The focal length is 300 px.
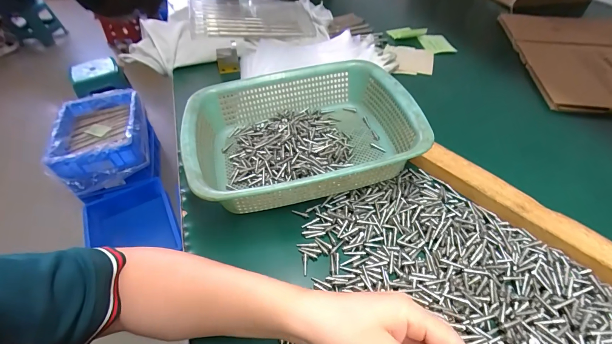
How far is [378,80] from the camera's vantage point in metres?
0.449

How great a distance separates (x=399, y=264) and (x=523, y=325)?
122 mm

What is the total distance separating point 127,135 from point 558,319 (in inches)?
46.81

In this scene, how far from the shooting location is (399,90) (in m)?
0.411

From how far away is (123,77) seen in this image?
136.0 cm

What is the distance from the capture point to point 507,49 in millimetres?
649

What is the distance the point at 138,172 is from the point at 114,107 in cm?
29.3

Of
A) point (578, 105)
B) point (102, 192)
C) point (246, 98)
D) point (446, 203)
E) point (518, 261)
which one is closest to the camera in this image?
point (518, 261)

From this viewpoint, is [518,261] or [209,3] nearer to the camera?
[518,261]

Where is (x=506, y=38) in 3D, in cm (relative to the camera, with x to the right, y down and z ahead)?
(45.4, -30.4, 68.0)

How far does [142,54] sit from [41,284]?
456 millimetres

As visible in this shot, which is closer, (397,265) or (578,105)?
(397,265)

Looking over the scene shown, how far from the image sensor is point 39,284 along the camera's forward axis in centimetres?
22.2

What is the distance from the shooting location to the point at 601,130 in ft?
1.629

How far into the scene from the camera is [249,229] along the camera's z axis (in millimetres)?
372

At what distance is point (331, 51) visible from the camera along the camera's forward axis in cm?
61.8

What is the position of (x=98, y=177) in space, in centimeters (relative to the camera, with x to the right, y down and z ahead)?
(-73.6, 1.8, 106.1)

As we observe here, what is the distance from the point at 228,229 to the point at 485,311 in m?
0.291

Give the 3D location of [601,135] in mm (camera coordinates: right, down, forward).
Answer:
(488, -60, 495)

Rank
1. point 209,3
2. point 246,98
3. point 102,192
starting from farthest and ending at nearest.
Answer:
point 102,192, point 209,3, point 246,98

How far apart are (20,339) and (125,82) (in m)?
1.402

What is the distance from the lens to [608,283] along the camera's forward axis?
12.20 inches

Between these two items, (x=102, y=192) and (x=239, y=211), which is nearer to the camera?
(x=239, y=211)
